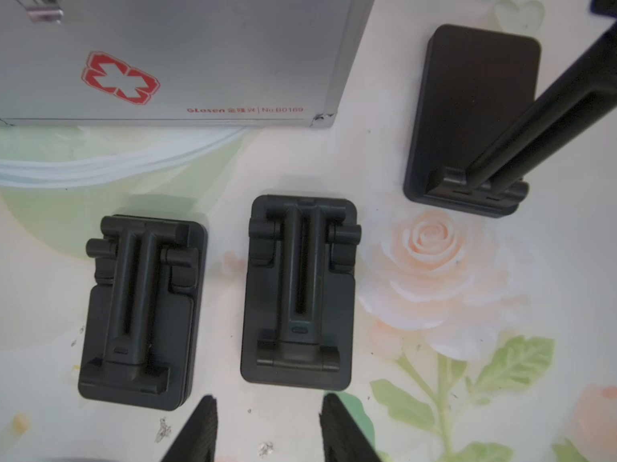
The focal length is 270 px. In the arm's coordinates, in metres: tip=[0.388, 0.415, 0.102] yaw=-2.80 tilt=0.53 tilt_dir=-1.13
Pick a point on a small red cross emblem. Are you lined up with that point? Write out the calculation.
Small red cross emblem: at (109, 74)
Going straight down, the gripper lands at: (277, 349)
Offset right in the image ≈ -0.085 m
Offset up in the image ≈ 0.136 m
Image right, in the arm's axes = (cos(yaw), sin(yaw)) = (cos(-2.80), sin(-2.80)) = (-0.942, -0.335)
Image up, in the arm's axes = (-sin(yaw), cos(yaw)) = (0.335, -0.942)
Move = offset right × image right + offset up × image up = -0.085 × (-0.942, -0.335) + 0.136 × (0.335, -0.942) = (0.126, -0.100) m
New position = tip + move = (0.388, 0.415) + (0.126, -0.100) = (0.514, 0.315) m
Length of the move = √(0.126² + (-0.100)²) = 0.161 m
Lined up (within 0.02 m)? 0.161 ≥ 0.02, so no
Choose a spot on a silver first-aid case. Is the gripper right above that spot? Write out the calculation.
Silver first-aid case: at (133, 62)
Going straight down, the gripper lands at: (277, 349)
Offset right in the image ≈ -0.069 m
Offset up in the image ≈ 0.137 m
Image right, in the arm's axes = (cos(yaw), sin(yaw)) = (cos(-2.80), sin(-2.80)) = (-0.942, -0.335)
Image up, in the arm's axes = (-sin(yaw), cos(yaw)) = (0.335, -0.942)
Move = offset right × image right + offset up × image up = -0.069 × (-0.942, -0.335) + 0.137 × (0.335, -0.942) = (0.111, -0.106) m
New position = tip + move = (0.388, 0.415) + (0.111, -0.106) = (0.499, 0.309) m
Length of the move = √(0.111² + (-0.106)²) = 0.153 m
Lined up (within 0.02 m)? 0.153 ≥ 0.02, so no
